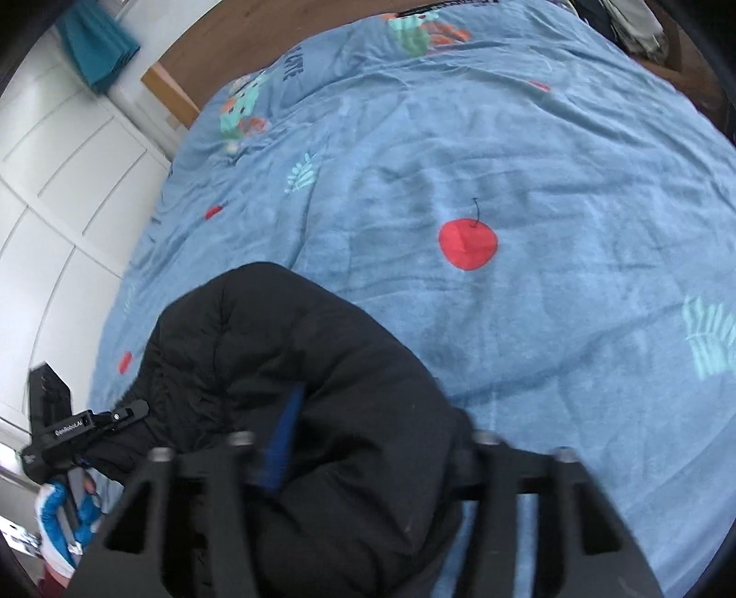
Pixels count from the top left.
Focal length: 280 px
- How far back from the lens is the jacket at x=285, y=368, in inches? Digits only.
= 5.3
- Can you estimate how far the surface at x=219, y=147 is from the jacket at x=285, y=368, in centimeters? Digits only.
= 74.1
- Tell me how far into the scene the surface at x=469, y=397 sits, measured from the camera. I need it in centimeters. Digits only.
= 13.3
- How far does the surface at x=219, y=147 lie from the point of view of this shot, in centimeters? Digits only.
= 59.4
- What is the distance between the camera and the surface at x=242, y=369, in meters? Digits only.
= 0.146
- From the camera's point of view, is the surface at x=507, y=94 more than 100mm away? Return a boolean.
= True
